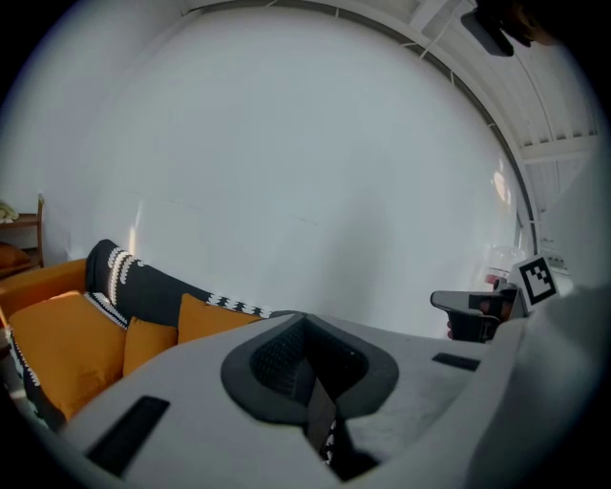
The spot at pixel column 268, row 176 or the spot at pixel column 418, row 298, which one's closer?
Answer:
spot at pixel column 268, row 176
What's the camera depth reading for the white wall @ column 287, row 144? Give it in centimetres. Leave out the unit.
Answer:
47.8
Based on this photo, what's the distance between the white wall @ column 287, row 144 and the spot at pixel column 378, row 261? Give it in centimetres. Leave out the unit.
Answer:
58.8
